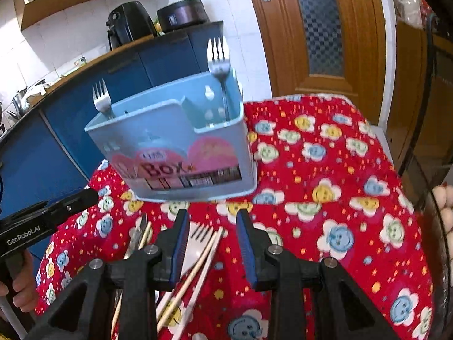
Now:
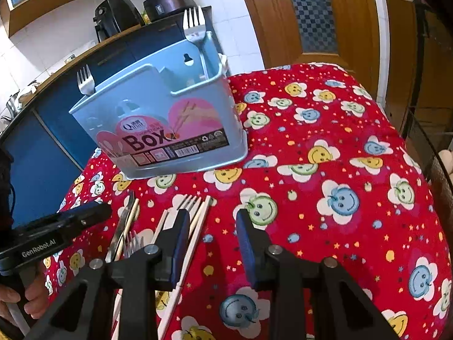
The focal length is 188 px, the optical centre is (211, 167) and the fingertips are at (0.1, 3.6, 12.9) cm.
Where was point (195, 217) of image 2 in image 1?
[208, 246]
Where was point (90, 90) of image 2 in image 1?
[105, 107]
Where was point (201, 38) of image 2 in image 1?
[225, 73]
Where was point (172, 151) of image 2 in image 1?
[187, 180]
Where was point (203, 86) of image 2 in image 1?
[225, 127]
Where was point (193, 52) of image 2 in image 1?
[215, 87]
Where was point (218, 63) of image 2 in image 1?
[240, 102]
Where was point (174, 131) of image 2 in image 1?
[192, 165]
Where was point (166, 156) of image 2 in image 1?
[181, 184]
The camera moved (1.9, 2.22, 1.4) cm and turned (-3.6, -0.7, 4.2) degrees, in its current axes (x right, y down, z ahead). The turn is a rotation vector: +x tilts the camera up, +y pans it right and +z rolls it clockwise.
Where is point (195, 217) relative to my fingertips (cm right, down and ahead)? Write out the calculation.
Match in image 1: (208, 246)
Lens distortion: small
Corrected for the turn = (208, 246) rotated by (3.6, 0.7, -4.2) degrees = (216, 232)
Parallax in x = 216 - 195 = 21 px
Pixels from centre = 216 - 211 = 5 px
Depth = (focal length * move right - pixels from centre * move ahead) / parallax = (188 * 1.9 - 5 * 1.4) / 21 = (357.2 - 7) / 21 = 350.2 / 21 = 16.7 cm
Right of the camera: about -1.5 cm
Down from the camera: about 4.6 cm
Offset = (right, down, depth) - fingertips = (-1.5, 4.6, 16.7) - (0.1, 3.6, 12.9) = (-1.6, 1.0, 3.8) cm
Is that point where the fingertips would close? no
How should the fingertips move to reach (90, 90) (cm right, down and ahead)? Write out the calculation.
Match in image 1: (105, 107)
Lens distortion: too large to triangulate
Estimated depth: about 21.0 cm
Right of the camera: about -17.2 cm
Down from the camera: about -10.8 cm
Offset = (right, down, depth) - fingertips = (-17.2, -10.8, 21.0) - (0.1, 3.6, 12.9) = (-17.3, -14.4, 8.1) cm
Is that point where the fingertips would close? no
